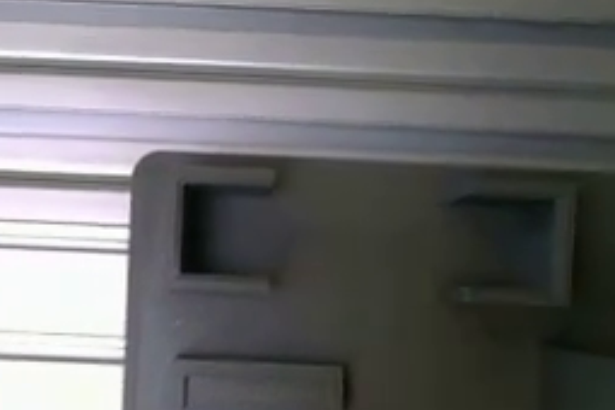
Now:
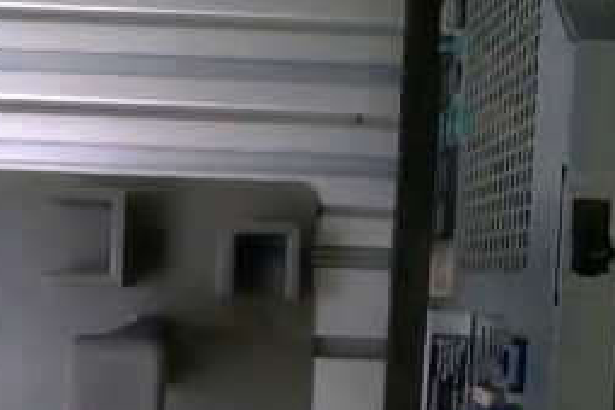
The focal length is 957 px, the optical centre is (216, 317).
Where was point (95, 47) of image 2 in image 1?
[477, 10]
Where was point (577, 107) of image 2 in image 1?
out of view
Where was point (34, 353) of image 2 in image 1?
[408, 387]
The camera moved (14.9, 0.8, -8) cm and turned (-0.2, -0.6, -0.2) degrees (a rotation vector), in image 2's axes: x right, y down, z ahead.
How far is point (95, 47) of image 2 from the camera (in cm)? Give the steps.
Match in image 1: (477, 10)
Lens distortion: small
Corrected for the turn = (477, 10) rotated by (0.2, 0.6, 0.2) degrees = (489, 6)
Parallax in x = 489 - 95 = 394 px
Pixels from centre = 489 - 216 = 273 px
Depth = (focal length · move right - pixels from centre · move ahead) / parallax = (957 · 14.9 - 273 · (-8)) / 394 = (14259.3 - (-2184)) / 394 = 16443.3 / 394 = 41.7 cm
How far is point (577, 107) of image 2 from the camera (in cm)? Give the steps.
Match in image 1: out of view, so can't triangulate
Estimated depth ≈ 24.2 cm
